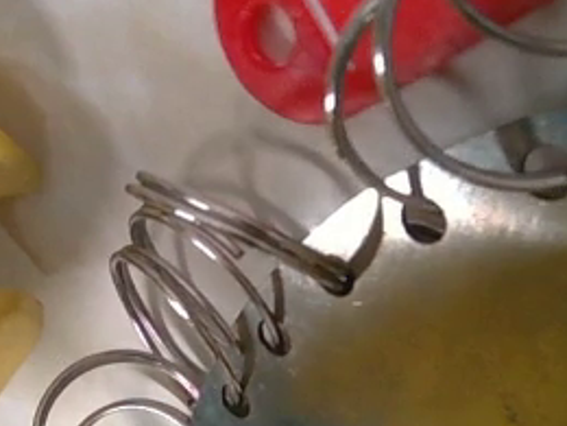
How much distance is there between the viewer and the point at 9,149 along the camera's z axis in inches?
4.21

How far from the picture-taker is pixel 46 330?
0.415ft

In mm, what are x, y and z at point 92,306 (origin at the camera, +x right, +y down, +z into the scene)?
(-27, 13, 118)

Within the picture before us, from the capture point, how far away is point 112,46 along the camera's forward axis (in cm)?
10.3

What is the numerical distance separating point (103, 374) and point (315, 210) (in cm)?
4.7

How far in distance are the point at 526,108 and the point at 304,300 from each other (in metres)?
0.029

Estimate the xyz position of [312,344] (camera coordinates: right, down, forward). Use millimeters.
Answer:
(3, 14, 90)

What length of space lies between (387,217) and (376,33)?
17mm

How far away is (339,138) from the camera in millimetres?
85

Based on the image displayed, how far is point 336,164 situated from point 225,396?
0.031 metres

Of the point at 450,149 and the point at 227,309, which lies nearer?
the point at 450,149

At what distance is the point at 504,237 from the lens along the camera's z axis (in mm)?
76

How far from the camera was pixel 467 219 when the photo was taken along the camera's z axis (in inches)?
3.05

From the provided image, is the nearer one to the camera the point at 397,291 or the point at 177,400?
the point at 397,291

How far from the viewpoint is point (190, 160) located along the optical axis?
10.0 centimetres

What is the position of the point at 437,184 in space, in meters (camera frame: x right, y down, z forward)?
(0.013, -0.002, 0.078)

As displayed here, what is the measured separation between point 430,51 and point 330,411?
0.038 meters

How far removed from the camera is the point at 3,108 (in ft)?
0.389

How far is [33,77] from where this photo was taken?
0.370 ft

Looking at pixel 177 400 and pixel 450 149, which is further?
pixel 177 400
